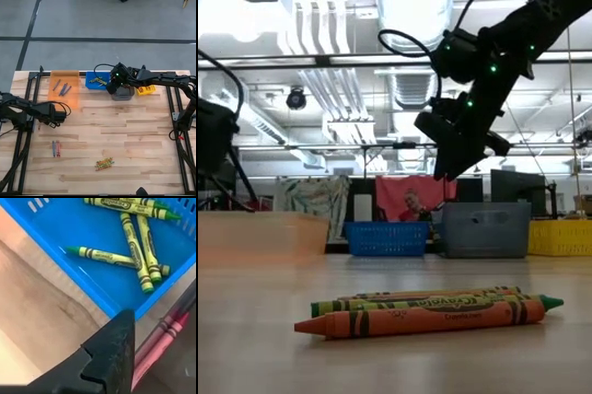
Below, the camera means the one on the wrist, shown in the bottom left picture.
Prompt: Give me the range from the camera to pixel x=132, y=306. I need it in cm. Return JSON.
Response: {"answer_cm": 23.9}

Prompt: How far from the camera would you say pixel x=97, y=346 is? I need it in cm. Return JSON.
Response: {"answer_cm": 7.7}

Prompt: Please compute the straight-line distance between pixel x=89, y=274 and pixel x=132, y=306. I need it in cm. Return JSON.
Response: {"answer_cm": 4.6}

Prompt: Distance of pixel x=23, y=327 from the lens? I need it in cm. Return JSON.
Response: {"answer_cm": 25.0}

